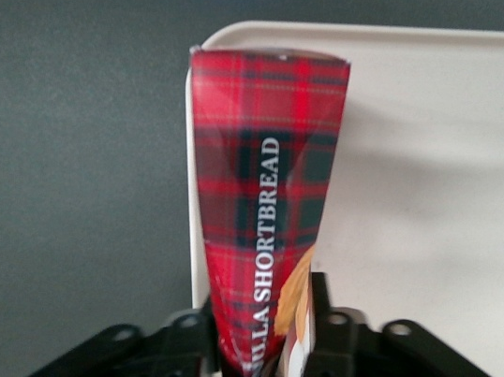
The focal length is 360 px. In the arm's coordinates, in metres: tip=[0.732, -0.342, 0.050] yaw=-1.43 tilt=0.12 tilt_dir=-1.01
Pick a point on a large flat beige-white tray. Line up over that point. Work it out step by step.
Large flat beige-white tray: pixel (442, 178)
Where the gripper would land: (268, 288)
Gap right in the picture ~ 0.104 m
Gap up in the picture ~ 0.042 m
Picture right, in the arm's axes = (cos(yaw), sin(yaw)) = (cos(-1.43), sin(-1.43)) = (0.140, -0.990)
Picture up, in the arm's axes = (-sin(yaw), cos(yaw)) = (0.990, 0.140)
Move = gap right * picture right + gap up * picture up = 0.104 * (0.140, -0.990) + 0.042 * (0.990, 0.140) = (0.056, -0.097) m
New position = tip + move = (0.732, -0.342) + (0.056, -0.097) = (0.788, -0.439) m
Length of the move = sqrt(0.056**2 + (-0.097)**2) = 0.112 m
Already lined up (within 0.02 m)? 0.112 >= 0.02, so no
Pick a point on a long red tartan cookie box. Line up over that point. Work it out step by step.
Long red tartan cookie box: pixel (265, 224)
Where the gripper would land: (268, 288)
Gap right in the picture ~ -0.003 m
Gap up in the picture ~ 0.046 m
Picture right, in the arm's axes = (cos(yaw), sin(yaw)) = (cos(-1.43), sin(-1.43)) = (0.140, -0.990)
Picture up, in the arm's axes = (-sin(yaw), cos(yaw)) = (0.990, 0.140)
Move = gap right * picture right + gap up * picture up = -0.003 * (0.140, -0.990) + 0.046 * (0.990, 0.140) = (0.045, 0.009) m
New position = tip + move = (0.732, -0.342) + (0.045, 0.009) = (0.777, -0.333) m
Length of the move = sqrt(0.045**2 + 0.009**2) = 0.046 m
Already lined up (within 0.02 m)? 0.046 >= 0.02, so no
